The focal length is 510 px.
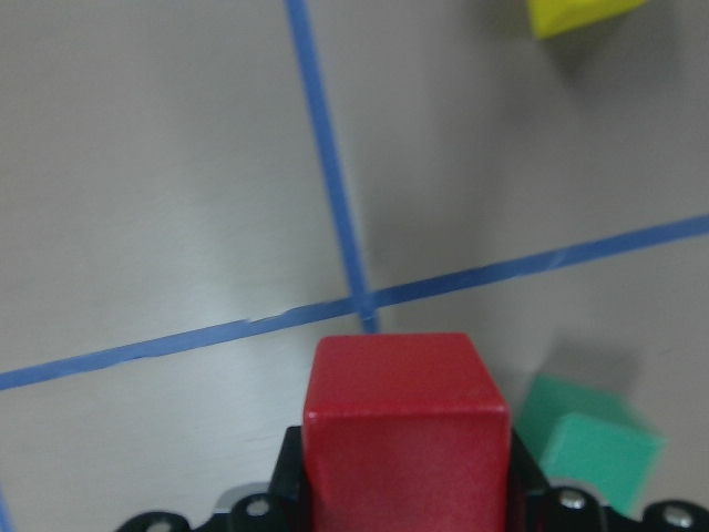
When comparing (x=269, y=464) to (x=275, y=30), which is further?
(x=269, y=464)

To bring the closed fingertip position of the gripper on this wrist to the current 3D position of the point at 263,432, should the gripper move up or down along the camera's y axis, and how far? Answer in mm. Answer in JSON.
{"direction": "down", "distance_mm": 36}

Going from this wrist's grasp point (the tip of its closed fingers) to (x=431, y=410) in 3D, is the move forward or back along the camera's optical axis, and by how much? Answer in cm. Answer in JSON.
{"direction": "back", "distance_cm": 3.8}

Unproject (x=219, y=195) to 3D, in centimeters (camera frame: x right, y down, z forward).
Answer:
(-7.1, -3.8, 26.7)

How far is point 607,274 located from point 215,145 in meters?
0.214

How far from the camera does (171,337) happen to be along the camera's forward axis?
0.282 m

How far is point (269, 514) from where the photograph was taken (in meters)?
0.108

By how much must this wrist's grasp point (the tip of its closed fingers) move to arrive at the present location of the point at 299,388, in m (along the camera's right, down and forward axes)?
(-0.045, 0.010, 0.126)

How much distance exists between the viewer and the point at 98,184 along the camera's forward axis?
267mm

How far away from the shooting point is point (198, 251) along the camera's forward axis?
273mm

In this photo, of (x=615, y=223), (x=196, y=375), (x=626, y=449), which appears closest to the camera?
(x=626, y=449)

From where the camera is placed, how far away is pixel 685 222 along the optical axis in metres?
0.264

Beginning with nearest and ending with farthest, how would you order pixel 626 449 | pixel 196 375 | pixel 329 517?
pixel 329 517 → pixel 626 449 → pixel 196 375

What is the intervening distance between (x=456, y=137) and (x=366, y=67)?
5.7 centimetres

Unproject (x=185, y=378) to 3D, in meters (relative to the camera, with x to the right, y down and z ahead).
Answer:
(-0.096, 0.062, 0.287)

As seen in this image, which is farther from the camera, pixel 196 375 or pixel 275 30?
pixel 196 375

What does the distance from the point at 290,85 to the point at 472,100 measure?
9.0 centimetres

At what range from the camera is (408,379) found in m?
0.136

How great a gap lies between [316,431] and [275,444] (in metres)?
0.184

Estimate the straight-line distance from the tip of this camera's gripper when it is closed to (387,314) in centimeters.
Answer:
12.1

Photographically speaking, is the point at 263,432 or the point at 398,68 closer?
the point at 398,68

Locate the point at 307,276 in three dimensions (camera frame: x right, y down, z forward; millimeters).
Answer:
(-27, 4, 274)

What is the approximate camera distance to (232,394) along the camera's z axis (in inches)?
11.32

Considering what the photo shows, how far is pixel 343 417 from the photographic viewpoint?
0.122 meters

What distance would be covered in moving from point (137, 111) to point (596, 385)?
0.282 metres

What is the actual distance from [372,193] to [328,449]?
0.164 meters

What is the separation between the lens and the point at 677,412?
11.15 inches
